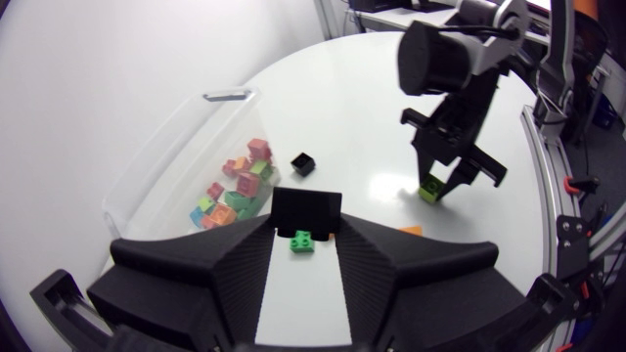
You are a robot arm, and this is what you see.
(1) How far away does the spot at pixel (x=240, y=173) sit from the point where this was shot? I need it in centimetres.
Solution: Maybe 30.5 cm.
(2) In terms of depth, which comes first from the camera: the spot at pixel (x=445, y=58) or the spot at pixel (x=286, y=344)?
Solution: The nearer one is the spot at pixel (x=445, y=58).
(3) Would you say the spot at pixel (x=221, y=58) sits under 50 cm away from the camera? Return a boolean.
Solution: False
(4) which is nearer, the spot at pixel (x=329, y=203) or the spot at pixel (x=194, y=145)
Solution: The spot at pixel (x=329, y=203) is closer to the camera.
(5) is the spot at pixel (x=425, y=100) closer than 90 cm to the camera
Return a boolean.
Solution: True
(6) how far away is the spot at pixel (x=240, y=173) from the spot at pixel (x=329, y=203)
I need it in centimetres.
Solution: roughly 23.0 cm
